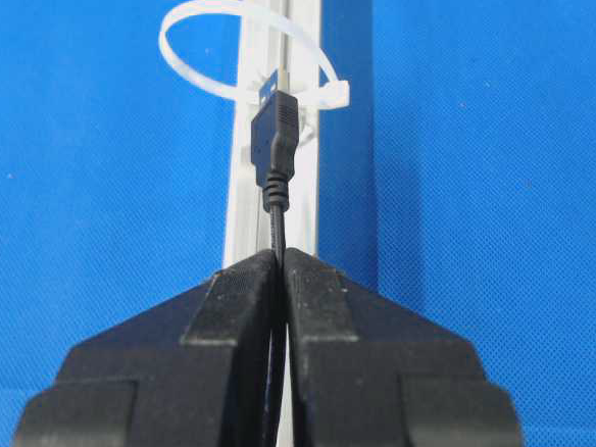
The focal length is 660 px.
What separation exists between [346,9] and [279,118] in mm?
130

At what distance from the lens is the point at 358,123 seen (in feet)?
0.845

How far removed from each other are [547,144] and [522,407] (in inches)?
3.99

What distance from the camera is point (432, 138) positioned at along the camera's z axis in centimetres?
25.6

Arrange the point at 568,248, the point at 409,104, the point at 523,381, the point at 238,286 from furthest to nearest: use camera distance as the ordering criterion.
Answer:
the point at 409,104 > the point at 568,248 > the point at 523,381 > the point at 238,286

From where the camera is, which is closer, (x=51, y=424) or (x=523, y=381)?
(x=51, y=424)

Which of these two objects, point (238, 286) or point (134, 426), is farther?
point (238, 286)

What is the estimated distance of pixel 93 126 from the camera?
254 mm

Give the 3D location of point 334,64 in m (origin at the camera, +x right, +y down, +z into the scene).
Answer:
(0.015, -0.064, 0.269)

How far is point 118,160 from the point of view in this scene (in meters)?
0.248

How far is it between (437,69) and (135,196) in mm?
130

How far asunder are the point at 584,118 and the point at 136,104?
6.86 inches

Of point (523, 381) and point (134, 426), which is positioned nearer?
point (134, 426)

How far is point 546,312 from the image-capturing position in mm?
227

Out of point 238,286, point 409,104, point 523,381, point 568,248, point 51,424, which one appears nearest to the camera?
point 51,424

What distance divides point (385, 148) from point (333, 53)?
4.8 centimetres

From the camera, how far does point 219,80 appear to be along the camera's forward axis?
0.264 metres

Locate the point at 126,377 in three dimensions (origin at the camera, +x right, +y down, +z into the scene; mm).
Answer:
(-19, 17, 74)

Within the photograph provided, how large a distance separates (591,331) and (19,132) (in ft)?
0.719

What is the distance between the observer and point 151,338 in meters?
0.084

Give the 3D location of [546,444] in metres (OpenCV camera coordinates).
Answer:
(0.078, 0.070, 0.209)

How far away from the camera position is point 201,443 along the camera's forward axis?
6.5cm

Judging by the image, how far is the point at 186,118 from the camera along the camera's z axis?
0.257m
